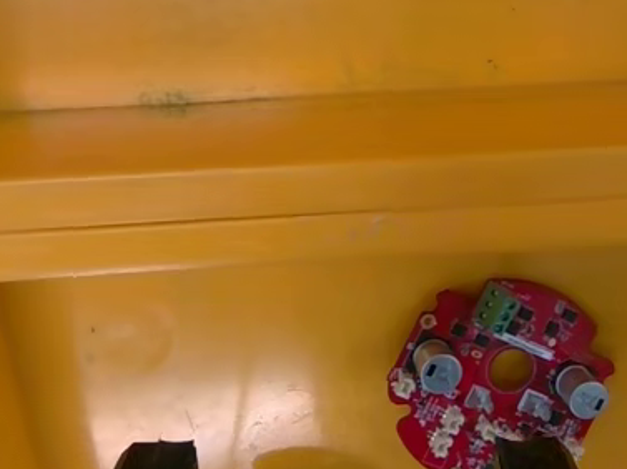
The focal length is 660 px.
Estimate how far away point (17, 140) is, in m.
0.209
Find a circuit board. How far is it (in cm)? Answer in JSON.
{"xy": [458, 436], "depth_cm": 26.8}
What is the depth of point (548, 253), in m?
0.262
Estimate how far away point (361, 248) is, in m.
0.187
